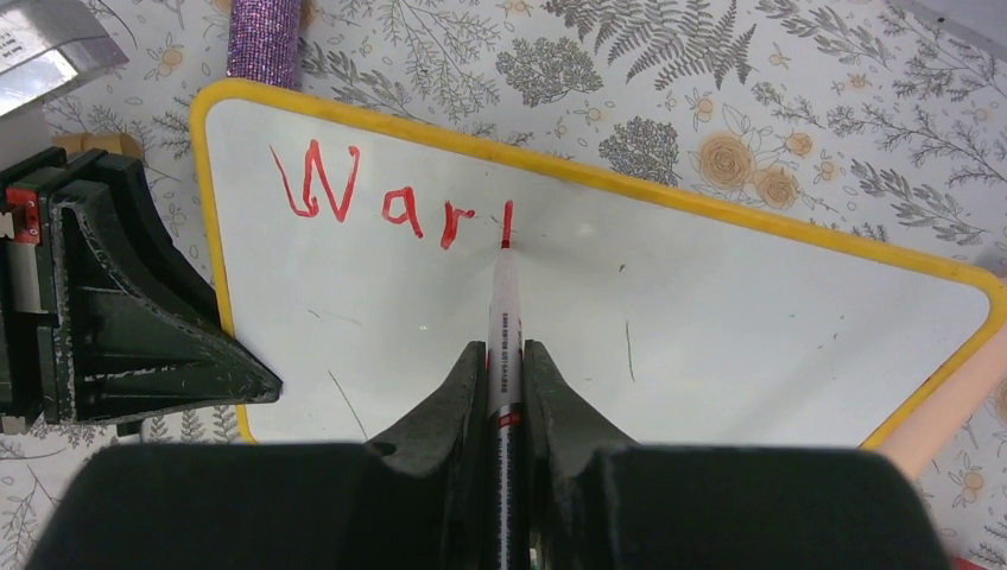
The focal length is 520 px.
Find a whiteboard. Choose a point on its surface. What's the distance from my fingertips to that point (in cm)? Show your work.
Where the fingertips would meet: at (505, 354), depth ≈ 14.9 cm
Whiteboard: at (760, 329), depth ≈ 19.7 cm
Forward = object depth - fingertip depth = 19.7 - 14.9 = 4.8 cm
Right of the fingertips ≈ 9.8 cm
Down from the fingertips ≈ -0.3 cm
Distance = √(forward² + right² + down²) = √(4.8² + 9.8² + (-0.3)²) = 10.9 cm
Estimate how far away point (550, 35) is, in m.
0.364
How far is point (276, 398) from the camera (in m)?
0.254
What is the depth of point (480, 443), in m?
0.101
